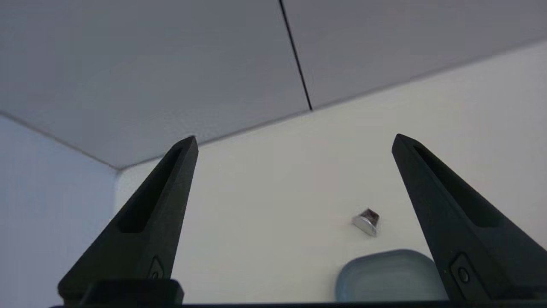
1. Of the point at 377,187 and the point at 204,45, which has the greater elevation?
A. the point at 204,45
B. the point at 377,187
A.
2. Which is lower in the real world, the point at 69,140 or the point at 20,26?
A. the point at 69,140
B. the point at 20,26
A.
